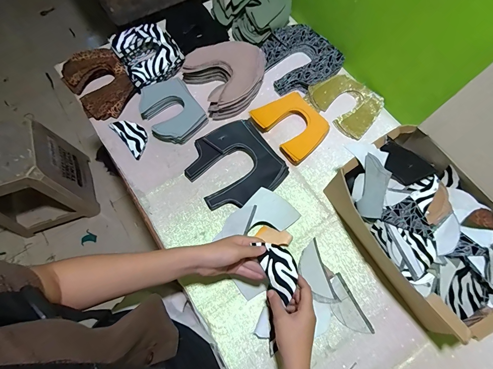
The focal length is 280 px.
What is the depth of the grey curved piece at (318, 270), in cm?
53.4
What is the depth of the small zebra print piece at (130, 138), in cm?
64.7
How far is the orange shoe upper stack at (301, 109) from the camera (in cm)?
65.1
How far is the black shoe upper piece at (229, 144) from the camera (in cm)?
61.3
